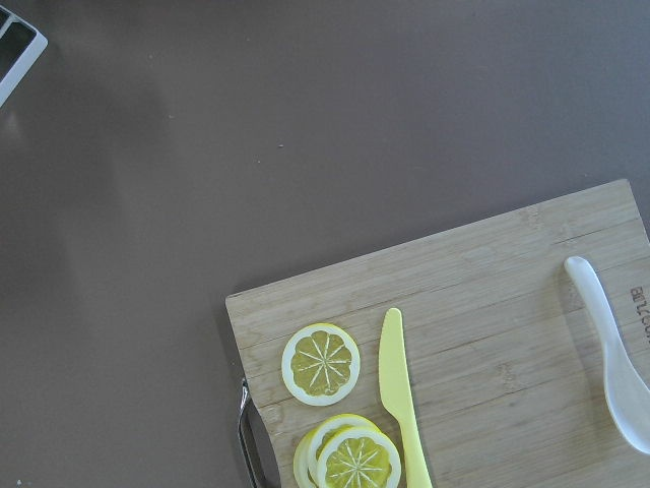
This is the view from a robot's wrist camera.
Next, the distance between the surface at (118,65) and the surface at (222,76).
Between the surface at (118,65) and the surface at (222,76), the distance is 8.4cm.
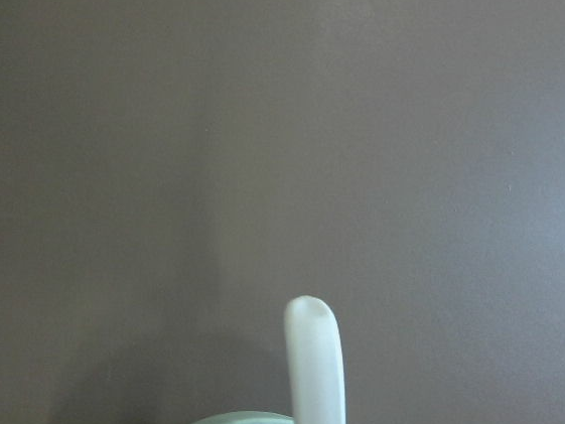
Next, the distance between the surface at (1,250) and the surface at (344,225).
Between the surface at (1,250) and the surface at (344,225), the distance is 17.3cm.
